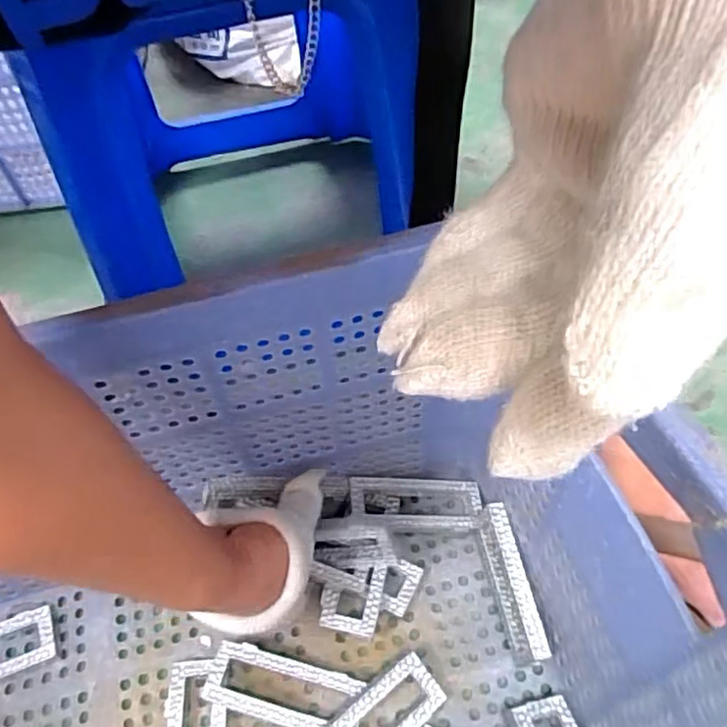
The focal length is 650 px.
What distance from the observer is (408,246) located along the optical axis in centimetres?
34.8

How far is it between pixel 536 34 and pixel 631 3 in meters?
0.043

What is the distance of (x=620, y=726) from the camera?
14.84 inches

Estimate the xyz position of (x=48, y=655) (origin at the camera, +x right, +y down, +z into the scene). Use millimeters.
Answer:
(-243, 226, 486)

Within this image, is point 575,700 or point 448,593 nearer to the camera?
point 575,700

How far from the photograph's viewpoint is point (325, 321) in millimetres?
372

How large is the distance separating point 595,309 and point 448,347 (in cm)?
5.2

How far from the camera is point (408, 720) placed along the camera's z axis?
44.5 cm

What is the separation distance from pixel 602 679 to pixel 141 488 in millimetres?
294

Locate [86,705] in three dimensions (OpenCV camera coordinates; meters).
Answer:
(-0.207, 0.256, 0.470)

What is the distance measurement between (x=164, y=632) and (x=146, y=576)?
0.231 m

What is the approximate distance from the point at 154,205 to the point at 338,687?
15.30 inches

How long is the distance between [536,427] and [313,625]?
40.1 centimetres

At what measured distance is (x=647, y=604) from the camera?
0.315 metres

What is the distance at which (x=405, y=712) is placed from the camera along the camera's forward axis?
45.4 cm

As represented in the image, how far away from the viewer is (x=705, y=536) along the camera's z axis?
264mm

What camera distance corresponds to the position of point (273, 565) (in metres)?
0.410

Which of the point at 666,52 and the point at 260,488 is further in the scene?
the point at 260,488

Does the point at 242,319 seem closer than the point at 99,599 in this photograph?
Yes

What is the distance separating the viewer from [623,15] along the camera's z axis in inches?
4.87

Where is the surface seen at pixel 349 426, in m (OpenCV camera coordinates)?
(-0.010, 0.046, 0.468)

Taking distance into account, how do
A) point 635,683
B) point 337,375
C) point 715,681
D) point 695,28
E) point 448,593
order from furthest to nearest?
point 448,593, point 337,375, point 635,683, point 715,681, point 695,28

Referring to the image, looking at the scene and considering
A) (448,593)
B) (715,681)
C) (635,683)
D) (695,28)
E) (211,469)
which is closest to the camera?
(695,28)
